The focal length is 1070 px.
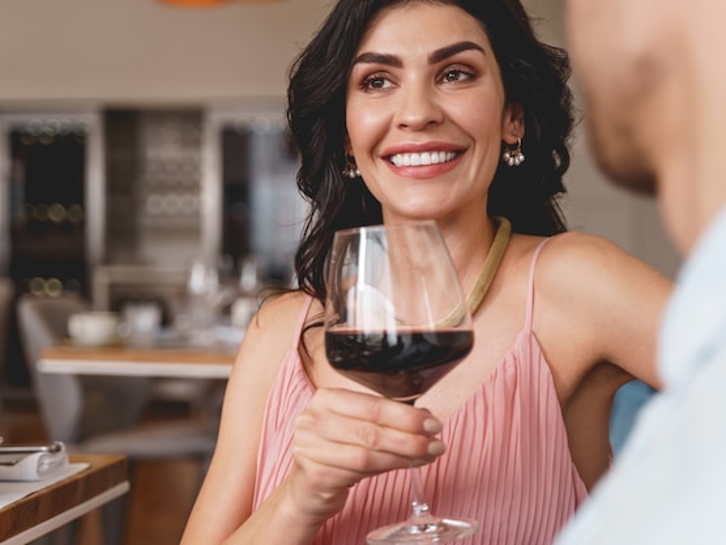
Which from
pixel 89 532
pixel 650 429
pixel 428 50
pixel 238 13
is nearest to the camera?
pixel 650 429

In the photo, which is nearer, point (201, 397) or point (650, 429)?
point (650, 429)

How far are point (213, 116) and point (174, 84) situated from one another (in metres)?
0.37

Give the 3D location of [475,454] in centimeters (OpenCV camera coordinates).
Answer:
(15, 24, 142)

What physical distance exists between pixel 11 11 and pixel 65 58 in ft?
1.92

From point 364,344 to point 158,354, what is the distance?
250 cm

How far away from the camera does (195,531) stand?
1512 millimetres

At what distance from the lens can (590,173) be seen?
632 centimetres

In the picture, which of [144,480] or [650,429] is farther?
[144,480]

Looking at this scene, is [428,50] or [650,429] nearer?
[650,429]

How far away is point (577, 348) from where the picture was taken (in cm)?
147

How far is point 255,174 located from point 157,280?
1.03m

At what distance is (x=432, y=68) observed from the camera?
1.49m

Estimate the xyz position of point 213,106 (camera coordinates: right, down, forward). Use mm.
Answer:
(-1059, -1175, 7590)

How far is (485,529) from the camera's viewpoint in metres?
1.39

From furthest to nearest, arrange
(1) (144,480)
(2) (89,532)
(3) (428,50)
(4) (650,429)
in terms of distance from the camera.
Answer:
(1) (144,480)
(2) (89,532)
(3) (428,50)
(4) (650,429)

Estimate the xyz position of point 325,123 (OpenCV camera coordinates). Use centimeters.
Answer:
(-6, -23, 169)

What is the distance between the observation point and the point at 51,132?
7.74m

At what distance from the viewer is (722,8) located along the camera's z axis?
1.71 feet

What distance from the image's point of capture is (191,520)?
1538 mm

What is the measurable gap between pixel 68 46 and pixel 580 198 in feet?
12.9

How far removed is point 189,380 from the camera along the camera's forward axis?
5.82m

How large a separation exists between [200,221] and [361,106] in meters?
6.73
